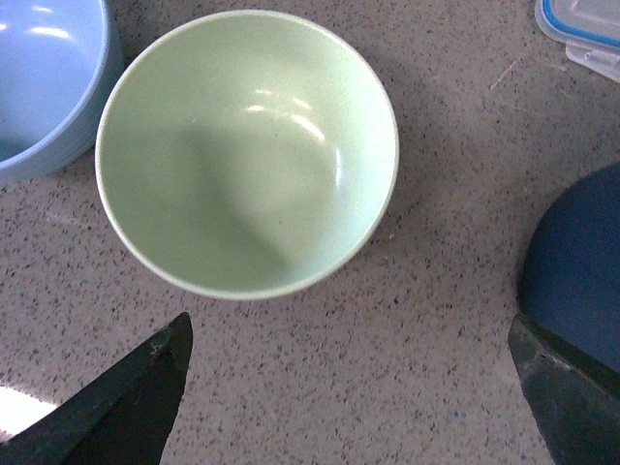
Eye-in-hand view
<question>Relative to my gripper, is the green bowl @ (248, 135) on the left or the right?</question>
<answer>Left</answer>
<question>State the distance between the gripper fingertips and the blue bowl @ (61, 53).</question>
<answer>251 millimeters</answer>
<question>How much farther forward along the gripper's axis is the green bowl @ (248, 135) than the fingertips?</question>
<answer>151 millimeters</answer>
